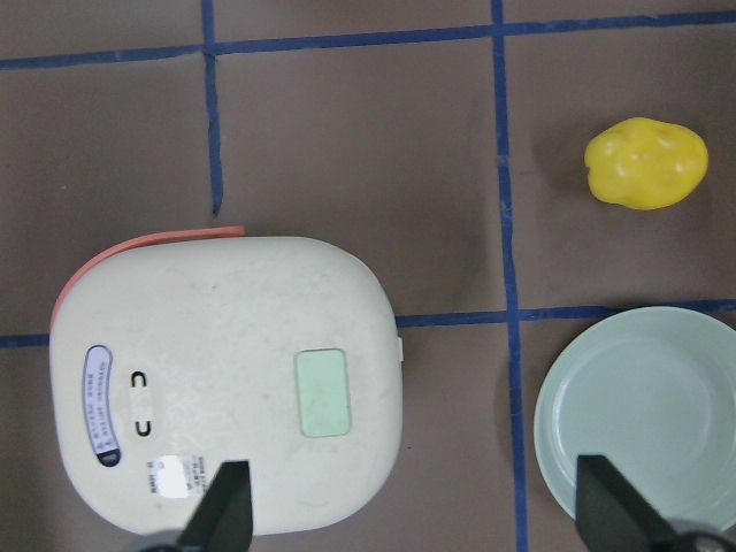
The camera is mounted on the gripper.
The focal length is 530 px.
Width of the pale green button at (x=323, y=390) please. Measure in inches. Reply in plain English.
In reality, the pale green button at (x=323, y=390) is 1 inch wide.
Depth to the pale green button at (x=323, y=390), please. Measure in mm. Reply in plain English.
Seen from the camera, the pale green button at (x=323, y=390) lies at a depth of 273 millimeters.
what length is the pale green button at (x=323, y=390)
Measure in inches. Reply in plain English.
Lengthwise, the pale green button at (x=323, y=390) comes in at around 2 inches.
